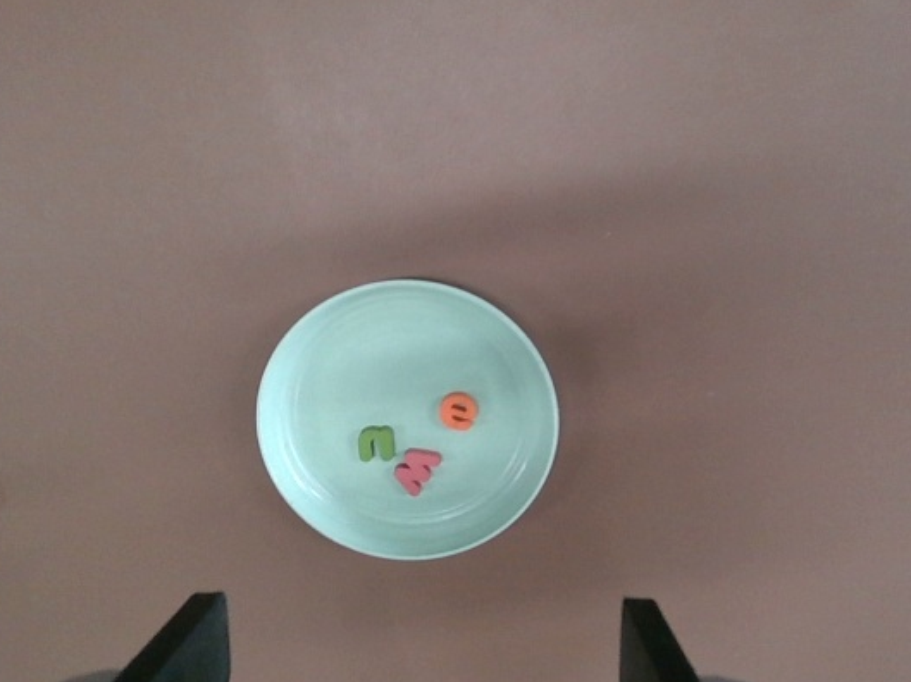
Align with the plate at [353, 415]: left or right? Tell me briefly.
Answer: For the plate, it's left.
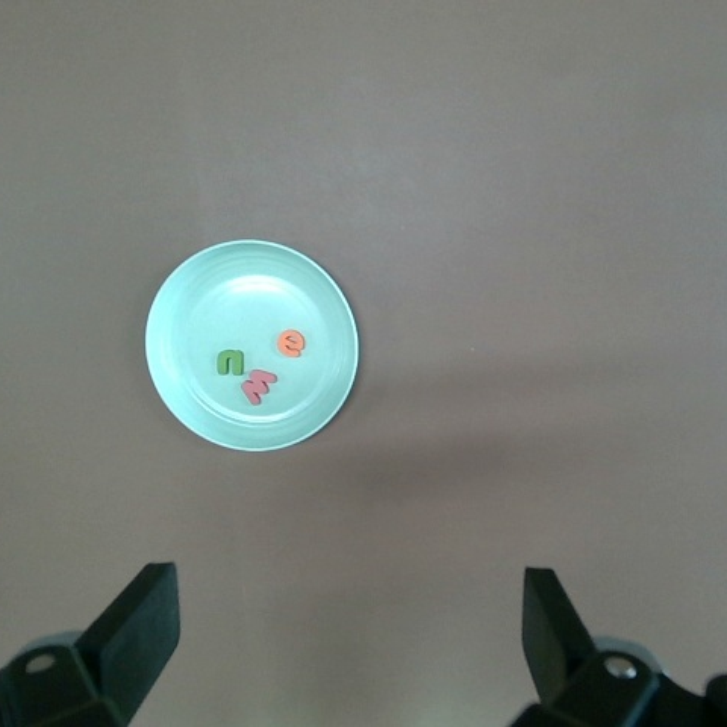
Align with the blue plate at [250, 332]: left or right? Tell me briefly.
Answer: For the blue plate, it's left.
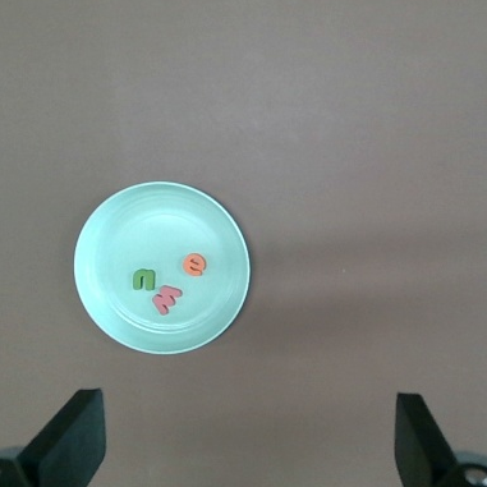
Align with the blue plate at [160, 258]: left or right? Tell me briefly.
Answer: For the blue plate, it's left.
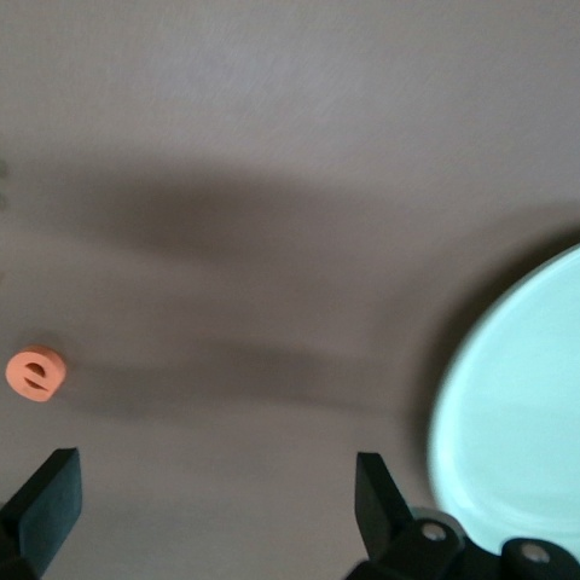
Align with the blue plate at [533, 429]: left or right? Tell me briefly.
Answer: For the blue plate, it's right.
